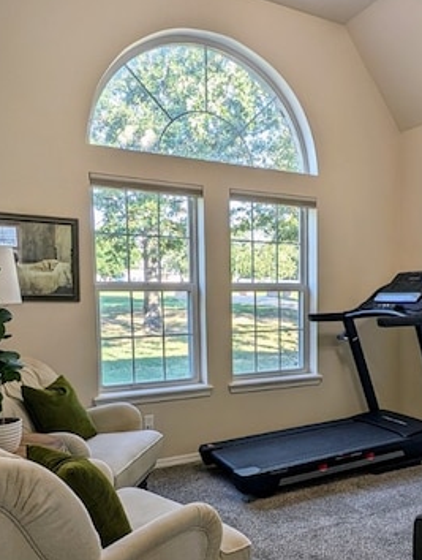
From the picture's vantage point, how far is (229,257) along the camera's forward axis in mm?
4168

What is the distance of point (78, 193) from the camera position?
12.1 feet

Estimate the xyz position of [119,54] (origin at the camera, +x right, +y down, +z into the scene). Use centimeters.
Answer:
(-59, -152, 386)

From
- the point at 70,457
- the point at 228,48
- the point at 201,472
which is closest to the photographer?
the point at 70,457

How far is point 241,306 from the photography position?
426 centimetres

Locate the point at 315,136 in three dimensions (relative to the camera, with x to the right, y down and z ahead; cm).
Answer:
(92, -119, 447)

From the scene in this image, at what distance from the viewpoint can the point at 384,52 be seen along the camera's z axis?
14.5ft

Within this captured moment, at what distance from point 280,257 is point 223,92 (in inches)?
54.2

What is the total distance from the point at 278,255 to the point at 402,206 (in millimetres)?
1364

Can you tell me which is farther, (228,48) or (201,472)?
(228,48)

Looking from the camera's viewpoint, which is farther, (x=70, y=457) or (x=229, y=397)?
(x=229, y=397)

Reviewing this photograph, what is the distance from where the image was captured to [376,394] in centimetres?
462

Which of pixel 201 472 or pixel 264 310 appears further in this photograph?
pixel 264 310

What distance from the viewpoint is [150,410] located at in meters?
3.80

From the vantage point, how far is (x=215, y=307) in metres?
4.09

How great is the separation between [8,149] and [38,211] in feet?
1.32

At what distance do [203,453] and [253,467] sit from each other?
53 centimetres

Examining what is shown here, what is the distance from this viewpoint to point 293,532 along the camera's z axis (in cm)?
265

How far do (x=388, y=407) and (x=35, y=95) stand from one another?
385 centimetres

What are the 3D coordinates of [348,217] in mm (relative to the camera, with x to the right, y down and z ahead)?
(1266, -533, 4588)

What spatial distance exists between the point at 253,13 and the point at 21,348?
3065 millimetres

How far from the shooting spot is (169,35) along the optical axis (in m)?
4.08

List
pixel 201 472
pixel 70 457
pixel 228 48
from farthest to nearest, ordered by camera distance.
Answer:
pixel 228 48 > pixel 201 472 > pixel 70 457
